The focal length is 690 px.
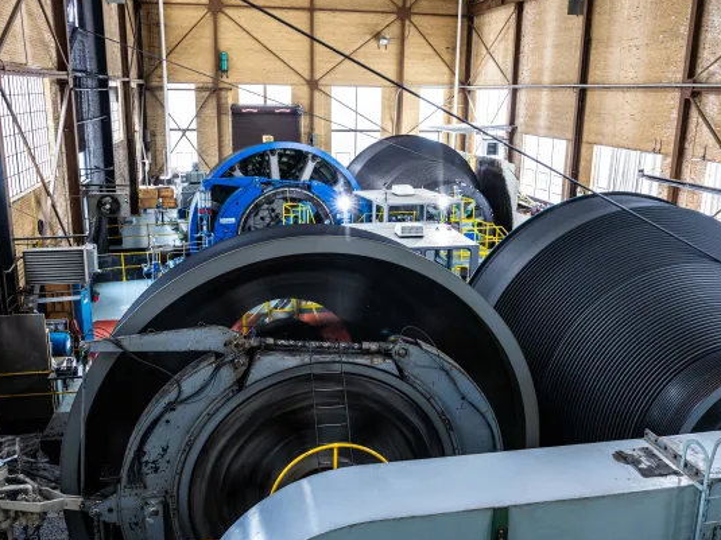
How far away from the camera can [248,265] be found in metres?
4.82

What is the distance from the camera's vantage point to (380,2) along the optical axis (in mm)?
22931

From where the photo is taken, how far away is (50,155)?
11544 millimetres

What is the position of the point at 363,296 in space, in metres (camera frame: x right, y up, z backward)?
(0.02, -0.21, -5.36)

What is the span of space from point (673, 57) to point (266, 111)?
38.2ft

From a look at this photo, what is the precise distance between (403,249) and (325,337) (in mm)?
1492

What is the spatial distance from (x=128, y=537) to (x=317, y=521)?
2429 mm

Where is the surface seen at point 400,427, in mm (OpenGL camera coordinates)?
(266, -1035, -4513)

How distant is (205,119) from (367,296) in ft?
61.5

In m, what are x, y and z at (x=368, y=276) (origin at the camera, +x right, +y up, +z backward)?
(0.06, -0.05, -5.21)

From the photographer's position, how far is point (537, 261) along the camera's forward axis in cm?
627

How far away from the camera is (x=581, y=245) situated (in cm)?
606

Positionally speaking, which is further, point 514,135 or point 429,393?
point 514,135

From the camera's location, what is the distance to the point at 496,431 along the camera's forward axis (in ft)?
15.1

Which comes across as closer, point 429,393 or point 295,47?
point 429,393

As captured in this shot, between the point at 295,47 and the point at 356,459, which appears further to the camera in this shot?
the point at 295,47

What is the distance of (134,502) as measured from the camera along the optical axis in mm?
4241

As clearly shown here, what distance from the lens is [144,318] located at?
14.7 feet

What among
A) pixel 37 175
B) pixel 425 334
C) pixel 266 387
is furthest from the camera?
pixel 37 175

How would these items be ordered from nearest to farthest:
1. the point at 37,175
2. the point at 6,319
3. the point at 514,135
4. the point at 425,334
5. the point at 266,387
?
the point at 266,387
the point at 425,334
the point at 6,319
the point at 37,175
the point at 514,135

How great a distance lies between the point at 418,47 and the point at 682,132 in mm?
12007

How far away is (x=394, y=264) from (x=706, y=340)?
7.68 feet

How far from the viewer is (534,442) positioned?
5097mm
